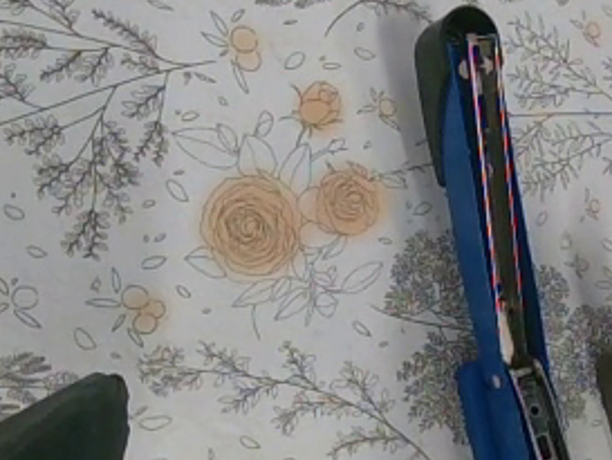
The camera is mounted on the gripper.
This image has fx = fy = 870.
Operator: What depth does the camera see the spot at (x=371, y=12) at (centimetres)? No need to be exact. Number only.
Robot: 36
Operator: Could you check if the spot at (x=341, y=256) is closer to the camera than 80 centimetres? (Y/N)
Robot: Y
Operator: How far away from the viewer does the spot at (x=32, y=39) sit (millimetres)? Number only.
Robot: 317
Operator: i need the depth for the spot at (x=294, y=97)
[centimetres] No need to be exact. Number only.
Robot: 35
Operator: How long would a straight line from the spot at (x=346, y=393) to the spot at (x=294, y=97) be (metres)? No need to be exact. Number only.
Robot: 0.12
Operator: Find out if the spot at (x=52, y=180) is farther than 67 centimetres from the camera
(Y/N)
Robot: N
